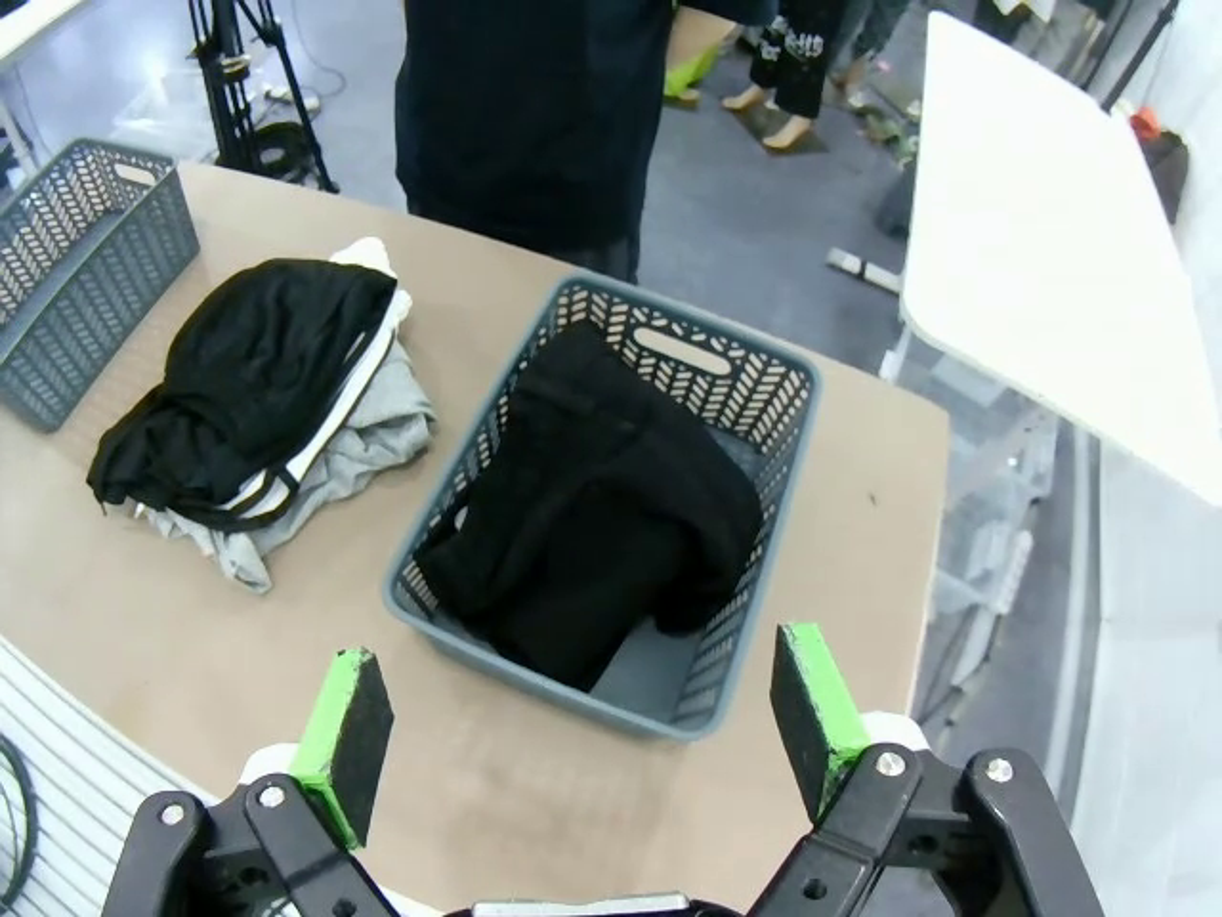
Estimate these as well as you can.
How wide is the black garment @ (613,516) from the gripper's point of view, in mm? roughly 202 mm
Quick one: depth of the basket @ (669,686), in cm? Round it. roughly 52 cm
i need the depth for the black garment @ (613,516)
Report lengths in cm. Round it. roughly 43 cm
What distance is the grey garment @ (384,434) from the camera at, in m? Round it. roughly 0.56 m
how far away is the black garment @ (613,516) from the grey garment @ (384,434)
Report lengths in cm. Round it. roughly 23 cm
